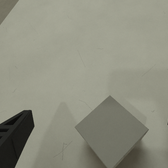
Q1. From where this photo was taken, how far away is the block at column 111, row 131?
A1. 9.2 centimeters

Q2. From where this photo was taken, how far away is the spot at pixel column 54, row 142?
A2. 13.1 centimeters

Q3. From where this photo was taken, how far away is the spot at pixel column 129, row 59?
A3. 16.2 centimeters

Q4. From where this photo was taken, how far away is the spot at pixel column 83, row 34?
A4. 20.1 centimeters

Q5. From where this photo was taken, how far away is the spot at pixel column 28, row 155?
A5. 13.0 centimeters

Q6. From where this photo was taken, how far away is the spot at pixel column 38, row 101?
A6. 15.9 centimeters

